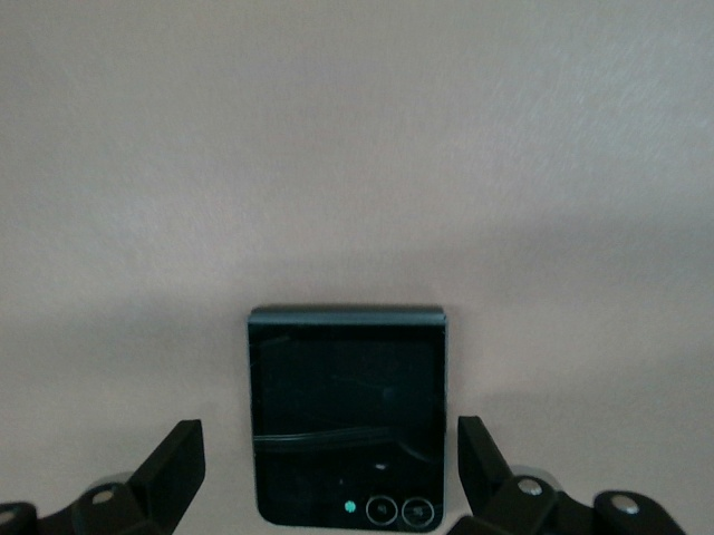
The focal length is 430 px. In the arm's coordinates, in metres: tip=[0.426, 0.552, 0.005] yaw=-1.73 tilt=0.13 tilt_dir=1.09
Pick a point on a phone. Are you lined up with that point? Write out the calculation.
Phone: at (348, 379)
Where the gripper would land: (331, 426)
Error right in the image ≈ 0.009 m
Error up in the image ≈ 0.022 m
Image right, in the arm's axes = (cos(yaw), sin(yaw)) = (cos(-1.73), sin(-1.73)) = (-0.159, -0.987)
Image up, in the arm's axes = (-sin(yaw), cos(yaw)) = (0.987, -0.159)
Move = error right * image right + error up * image up = 0.009 * (-0.159, -0.987) + 0.022 * (0.987, -0.159) = (0.020, -0.012) m
New position = tip + move = (0.426, 0.552) + (0.020, -0.012) = (0.446, 0.540) m
Length of the move = sqrt(0.020^2 + (-0.012)^2) = 0.023 m
Lined up (within 0.02 m)? 0.023 >= 0.02, so no
